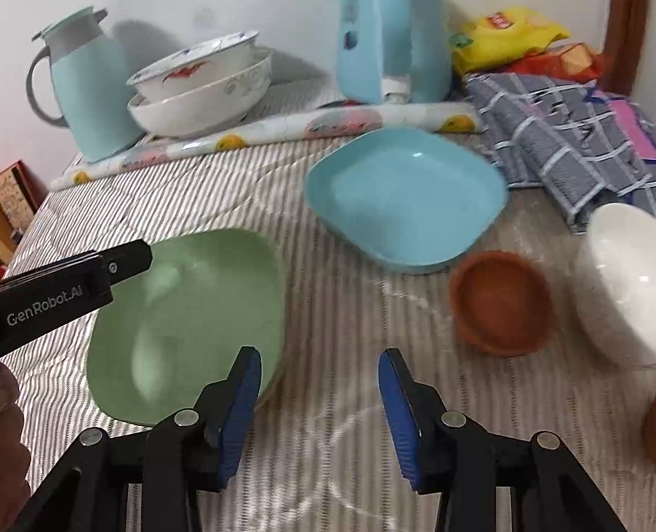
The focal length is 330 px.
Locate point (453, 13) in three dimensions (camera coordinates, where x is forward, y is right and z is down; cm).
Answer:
(35.5, 18.9, -37.6)

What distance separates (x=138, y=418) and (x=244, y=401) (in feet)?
0.420

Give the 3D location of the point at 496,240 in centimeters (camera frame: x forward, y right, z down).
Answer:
(23.4, 13.3, -2.0)

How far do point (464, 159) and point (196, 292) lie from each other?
244 millimetres

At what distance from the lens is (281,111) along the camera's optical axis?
39.0cm

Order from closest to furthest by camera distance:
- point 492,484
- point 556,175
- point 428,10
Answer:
1. point 492,484
2. point 556,175
3. point 428,10

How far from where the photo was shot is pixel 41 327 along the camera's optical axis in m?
0.075

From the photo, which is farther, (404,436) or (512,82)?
(512,82)

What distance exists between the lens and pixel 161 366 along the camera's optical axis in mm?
200

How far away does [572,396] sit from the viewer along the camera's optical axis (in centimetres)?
15.7

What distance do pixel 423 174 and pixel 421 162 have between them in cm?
1.4

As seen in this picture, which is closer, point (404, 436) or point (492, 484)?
point (492, 484)

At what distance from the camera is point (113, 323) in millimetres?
203

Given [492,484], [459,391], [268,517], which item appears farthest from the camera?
[459,391]

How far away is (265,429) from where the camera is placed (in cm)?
17.5

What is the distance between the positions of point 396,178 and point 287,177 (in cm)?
10.3

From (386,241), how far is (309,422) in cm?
13.8

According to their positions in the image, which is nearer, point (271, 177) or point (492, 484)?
point (492, 484)

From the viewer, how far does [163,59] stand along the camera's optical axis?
0.371m

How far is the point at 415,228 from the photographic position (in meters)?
0.244

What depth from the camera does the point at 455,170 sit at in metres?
0.264

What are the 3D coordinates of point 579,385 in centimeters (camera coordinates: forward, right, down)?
(16.0, 16.8, 7.8)

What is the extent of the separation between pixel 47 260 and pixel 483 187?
0.481 meters
